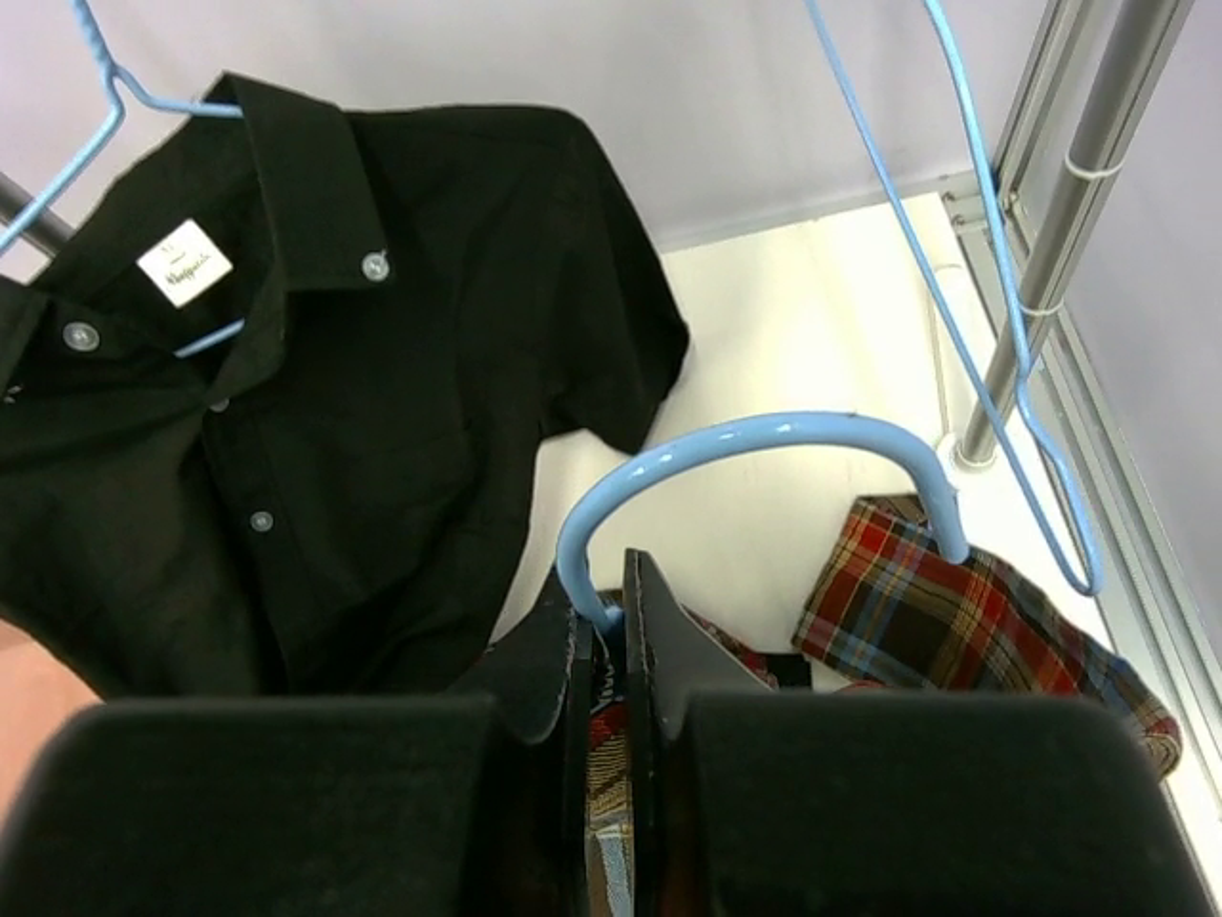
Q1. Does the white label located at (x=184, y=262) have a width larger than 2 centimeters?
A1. Yes.

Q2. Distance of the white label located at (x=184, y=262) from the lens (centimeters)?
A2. Roughly 34.2 centimeters.

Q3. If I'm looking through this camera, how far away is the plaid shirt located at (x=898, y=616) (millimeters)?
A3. Roughly 562 millimeters.

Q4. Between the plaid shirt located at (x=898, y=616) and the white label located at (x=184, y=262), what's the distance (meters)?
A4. Roughly 0.510 meters.

